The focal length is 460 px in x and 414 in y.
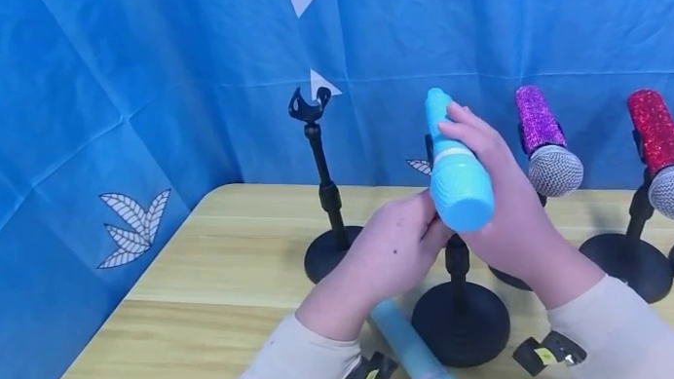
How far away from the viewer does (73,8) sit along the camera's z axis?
1.963ft

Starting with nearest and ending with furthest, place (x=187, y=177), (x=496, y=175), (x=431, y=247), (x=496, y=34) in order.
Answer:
(x=496, y=175) < (x=431, y=247) < (x=496, y=34) < (x=187, y=177)

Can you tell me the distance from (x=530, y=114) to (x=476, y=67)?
149 millimetres

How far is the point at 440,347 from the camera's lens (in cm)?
51.1

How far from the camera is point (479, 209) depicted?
30.1 centimetres

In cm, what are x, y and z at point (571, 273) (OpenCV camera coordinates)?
(18.4, 7.4, 34.6)

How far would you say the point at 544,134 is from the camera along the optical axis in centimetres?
45.2

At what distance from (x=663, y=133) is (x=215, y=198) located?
0.70 metres

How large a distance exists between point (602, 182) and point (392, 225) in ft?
1.49

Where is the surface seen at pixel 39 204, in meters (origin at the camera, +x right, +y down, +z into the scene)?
(-0.337, 0.016, 0.597)

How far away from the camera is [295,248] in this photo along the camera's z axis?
72.1cm

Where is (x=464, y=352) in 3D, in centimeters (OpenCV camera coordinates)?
(13.8, 19.5, 50.3)

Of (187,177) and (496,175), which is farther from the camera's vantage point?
(187,177)

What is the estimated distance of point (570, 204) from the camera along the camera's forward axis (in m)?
0.68

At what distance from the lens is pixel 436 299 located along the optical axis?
57.0 cm

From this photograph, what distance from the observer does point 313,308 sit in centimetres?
39.7

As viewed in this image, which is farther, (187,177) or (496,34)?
(187,177)

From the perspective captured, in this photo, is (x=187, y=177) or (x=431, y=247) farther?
(x=187, y=177)

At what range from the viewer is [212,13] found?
640 mm

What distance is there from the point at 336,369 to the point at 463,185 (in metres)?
0.20

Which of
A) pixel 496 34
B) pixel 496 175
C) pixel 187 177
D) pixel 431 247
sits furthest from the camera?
pixel 187 177

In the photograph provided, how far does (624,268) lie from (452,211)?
393 mm

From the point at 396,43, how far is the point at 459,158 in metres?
0.32
